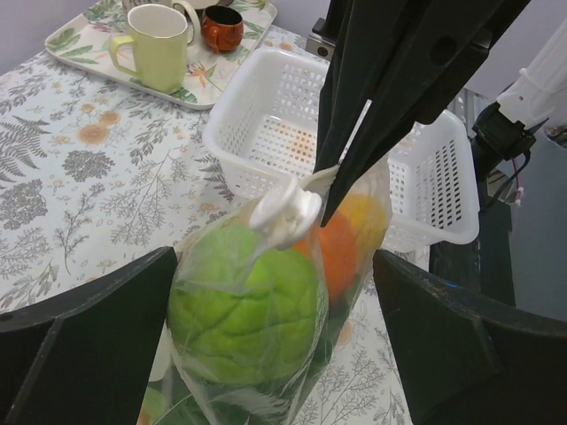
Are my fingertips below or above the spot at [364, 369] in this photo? above
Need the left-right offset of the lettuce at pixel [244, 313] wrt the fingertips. left by 0.9 centimeters
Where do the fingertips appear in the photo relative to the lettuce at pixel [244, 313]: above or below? above
